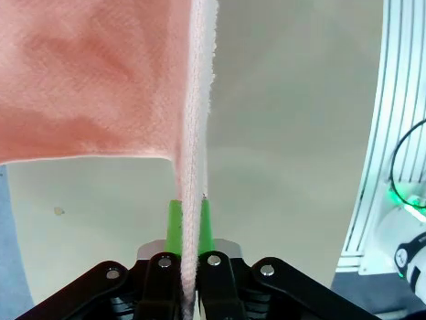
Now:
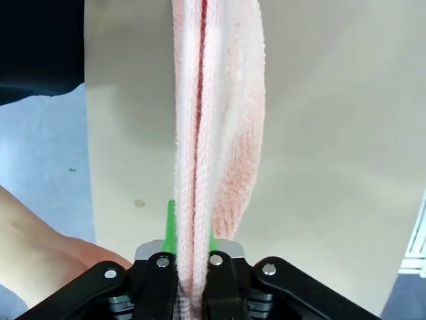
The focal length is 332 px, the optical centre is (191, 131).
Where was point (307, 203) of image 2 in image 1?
[234, 206]
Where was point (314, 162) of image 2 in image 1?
[240, 164]
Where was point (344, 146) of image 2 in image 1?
[271, 147]
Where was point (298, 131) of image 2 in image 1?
[222, 132]
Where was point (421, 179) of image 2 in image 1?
[355, 179]
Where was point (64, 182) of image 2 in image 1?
out of view
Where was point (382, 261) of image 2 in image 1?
[317, 263]
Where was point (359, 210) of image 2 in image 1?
[290, 212]
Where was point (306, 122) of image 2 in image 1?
[230, 122]
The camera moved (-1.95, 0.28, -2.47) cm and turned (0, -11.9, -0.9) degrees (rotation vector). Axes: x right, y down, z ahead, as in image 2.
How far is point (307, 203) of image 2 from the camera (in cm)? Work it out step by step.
Same point in image 1: (234, 206)
Lens distortion: too large to triangulate
Depth ≈ 50.8 cm
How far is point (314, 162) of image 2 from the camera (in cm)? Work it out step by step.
Same point in image 1: (240, 164)
Lens distortion: too large to triangulate
Depth ≈ 49.0 cm
